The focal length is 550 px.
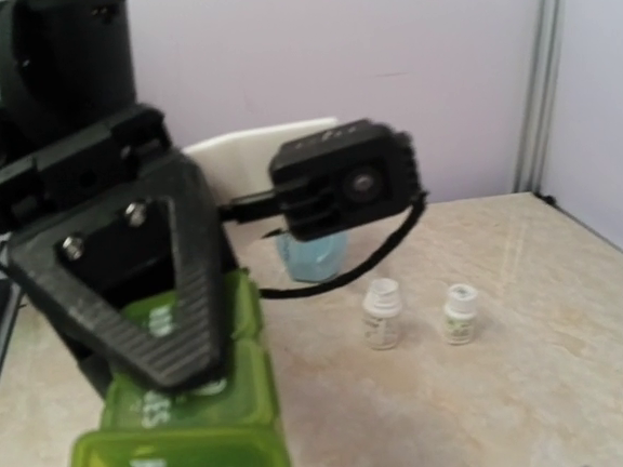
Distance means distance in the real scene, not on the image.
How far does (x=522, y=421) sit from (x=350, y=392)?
0.138 metres

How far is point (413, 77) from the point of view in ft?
2.443

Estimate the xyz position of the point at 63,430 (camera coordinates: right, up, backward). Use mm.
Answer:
(-190, -151, -389)

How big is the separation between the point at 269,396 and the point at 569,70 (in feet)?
2.589

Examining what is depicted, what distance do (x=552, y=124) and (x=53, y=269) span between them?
0.815m

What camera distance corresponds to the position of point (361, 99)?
0.737 m

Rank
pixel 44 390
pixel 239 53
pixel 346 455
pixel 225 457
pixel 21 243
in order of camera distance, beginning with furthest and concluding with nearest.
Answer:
pixel 239 53 → pixel 44 390 → pixel 346 455 → pixel 21 243 → pixel 225 457

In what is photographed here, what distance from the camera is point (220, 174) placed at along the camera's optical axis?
0.211 meters

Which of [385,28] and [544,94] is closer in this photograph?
[385,28]

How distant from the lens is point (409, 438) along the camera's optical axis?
0.390 meters

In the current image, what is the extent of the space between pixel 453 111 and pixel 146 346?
735mm

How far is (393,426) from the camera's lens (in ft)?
1.317

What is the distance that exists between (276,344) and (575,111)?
564mm

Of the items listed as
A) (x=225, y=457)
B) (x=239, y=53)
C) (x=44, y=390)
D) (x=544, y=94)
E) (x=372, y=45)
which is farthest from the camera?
(x=544, y=94)

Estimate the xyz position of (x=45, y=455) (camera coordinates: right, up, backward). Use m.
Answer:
(-0.195, -0.163, -0.366)

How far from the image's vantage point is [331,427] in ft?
1.317

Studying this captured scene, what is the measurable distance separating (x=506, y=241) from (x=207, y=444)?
2.065 feet

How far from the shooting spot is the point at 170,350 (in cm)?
12.3

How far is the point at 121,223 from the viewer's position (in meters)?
0.158

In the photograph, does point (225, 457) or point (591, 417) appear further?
point (591, 417)

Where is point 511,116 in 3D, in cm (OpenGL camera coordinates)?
(31.1, 18.3, -82.1)

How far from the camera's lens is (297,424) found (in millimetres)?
405

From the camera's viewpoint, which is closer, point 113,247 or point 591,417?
point 113,247
